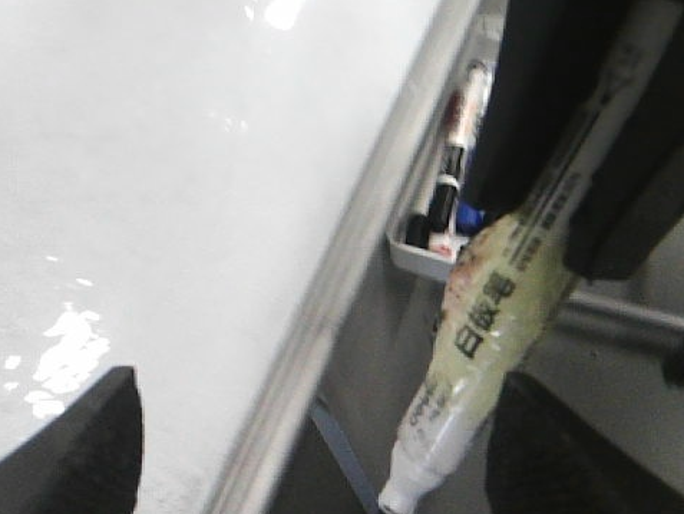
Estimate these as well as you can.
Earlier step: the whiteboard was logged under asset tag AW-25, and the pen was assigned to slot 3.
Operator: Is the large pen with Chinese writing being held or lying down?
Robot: It is being held up by the dark gripper.
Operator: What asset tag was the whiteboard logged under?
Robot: AW-25
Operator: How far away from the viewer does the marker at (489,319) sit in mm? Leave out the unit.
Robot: 137
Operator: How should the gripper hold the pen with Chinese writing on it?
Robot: Firmly around the barrel, without squeezing too hard.
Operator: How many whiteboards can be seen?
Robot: There is one whiteboard in view.
